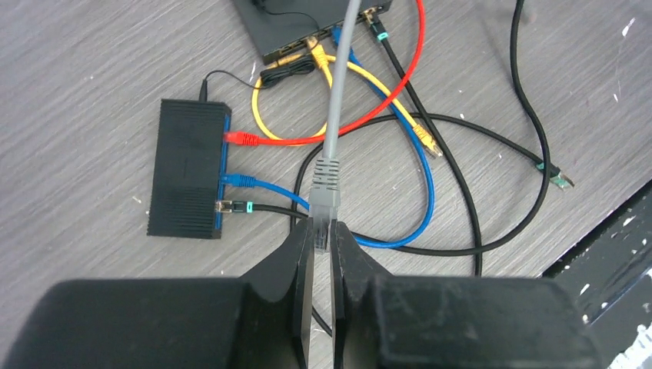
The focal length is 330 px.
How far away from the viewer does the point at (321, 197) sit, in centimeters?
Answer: I'd estimate 14.8 cm.
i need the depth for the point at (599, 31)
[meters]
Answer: The depth is 0.393 m.
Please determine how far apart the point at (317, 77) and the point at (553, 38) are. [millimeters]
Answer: 285 mm or so.
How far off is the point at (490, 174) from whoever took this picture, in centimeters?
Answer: Estimated at 37.1 cm.
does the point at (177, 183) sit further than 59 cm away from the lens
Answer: No.
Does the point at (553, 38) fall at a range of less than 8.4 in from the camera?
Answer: No.
